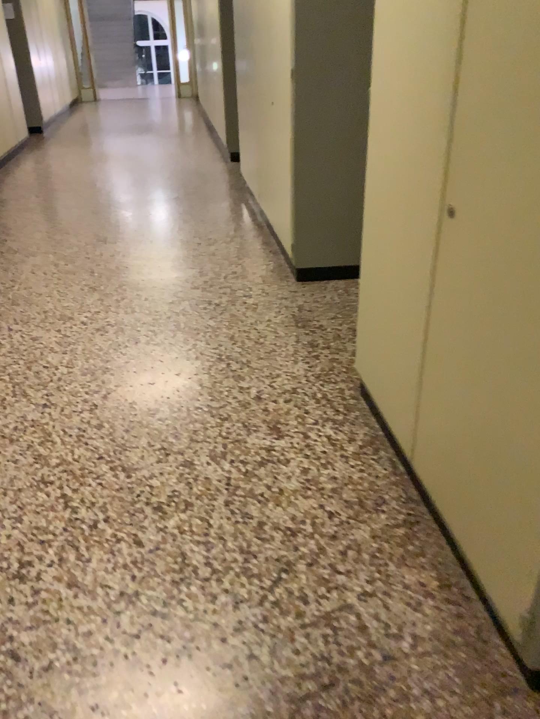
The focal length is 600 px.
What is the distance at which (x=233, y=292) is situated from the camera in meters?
3.56

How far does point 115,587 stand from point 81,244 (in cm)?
324

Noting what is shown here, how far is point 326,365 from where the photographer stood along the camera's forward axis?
108 inches

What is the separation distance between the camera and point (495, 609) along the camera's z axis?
1.38 metres

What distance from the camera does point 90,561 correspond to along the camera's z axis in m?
1.75

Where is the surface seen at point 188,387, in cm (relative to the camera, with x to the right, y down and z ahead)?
(-35, 16, 261)

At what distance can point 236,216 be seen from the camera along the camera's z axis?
16.3 ft

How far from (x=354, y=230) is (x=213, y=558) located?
224cm

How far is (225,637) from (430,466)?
733 millimetres

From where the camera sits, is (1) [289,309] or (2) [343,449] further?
(1) [289,309]

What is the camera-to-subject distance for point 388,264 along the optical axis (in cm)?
193

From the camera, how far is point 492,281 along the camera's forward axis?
1.27 metres

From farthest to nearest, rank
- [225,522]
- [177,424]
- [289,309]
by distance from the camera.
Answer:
[289,309], [177,424], [225,522]

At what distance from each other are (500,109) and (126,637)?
1.50m

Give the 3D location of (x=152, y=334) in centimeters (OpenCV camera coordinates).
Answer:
(-61, -9, 309)

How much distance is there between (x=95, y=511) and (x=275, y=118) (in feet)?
8.68

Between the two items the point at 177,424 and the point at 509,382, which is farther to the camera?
the point at 177,424

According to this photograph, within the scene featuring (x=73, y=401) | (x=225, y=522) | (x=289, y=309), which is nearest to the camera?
(x=225, y=522)

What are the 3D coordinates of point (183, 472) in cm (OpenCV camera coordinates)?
(-30, 42, 210)

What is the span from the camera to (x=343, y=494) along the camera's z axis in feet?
6.47

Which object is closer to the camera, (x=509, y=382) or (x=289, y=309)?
(x=509, y=382)

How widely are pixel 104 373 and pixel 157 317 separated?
62cm

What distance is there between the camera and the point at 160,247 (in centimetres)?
430
